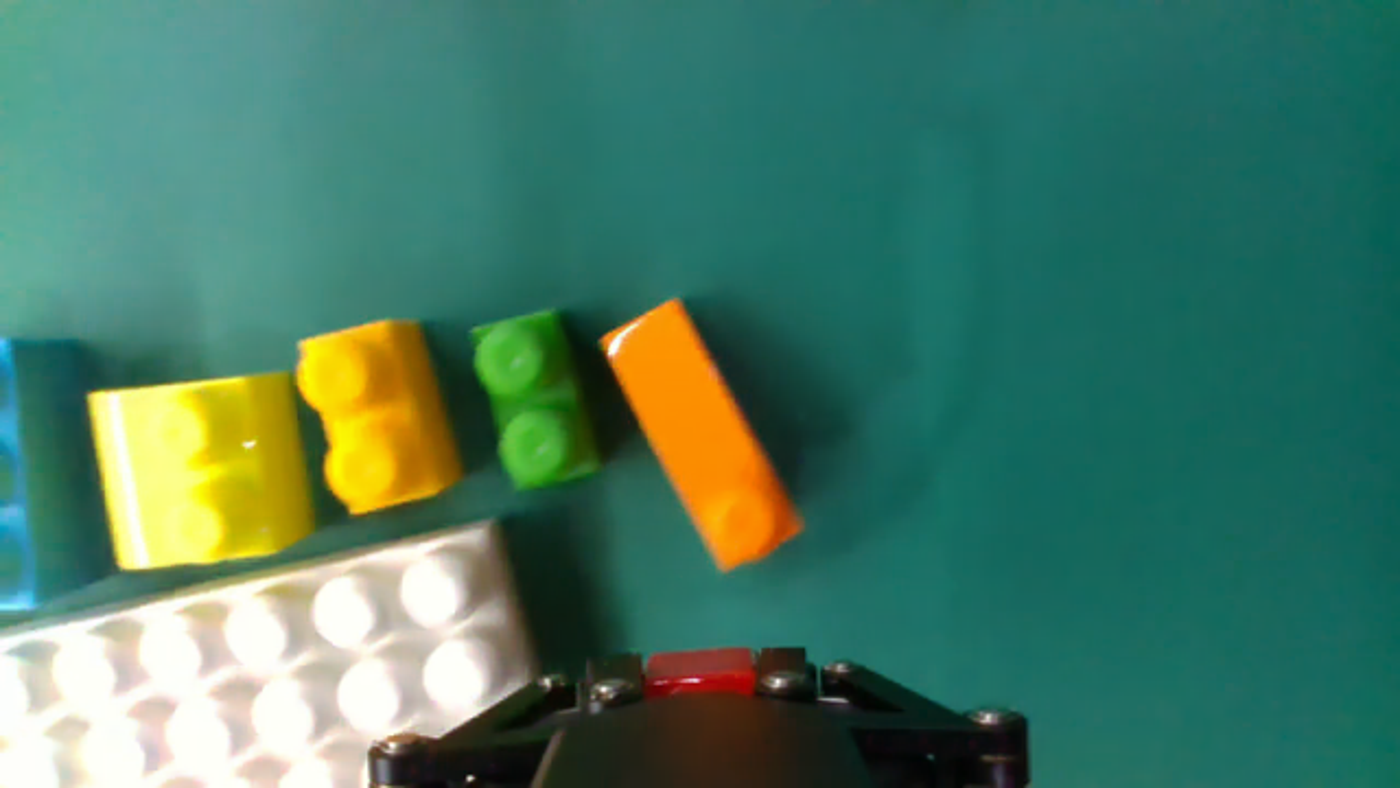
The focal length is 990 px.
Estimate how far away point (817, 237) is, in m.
0.380
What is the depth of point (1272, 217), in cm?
38.1
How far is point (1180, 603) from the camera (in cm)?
39.5
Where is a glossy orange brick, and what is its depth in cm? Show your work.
Position in the image: (701, 430)
Endpoints: (635, 318), (767, 555)
Apparent size = √((767 − 635)² + (555 − 318)²) = 271 px
True size ≈ 9.9 cm
Depth = focal length × true size / apparent size = 990 × 9.9 / 271 = 36.2 cm
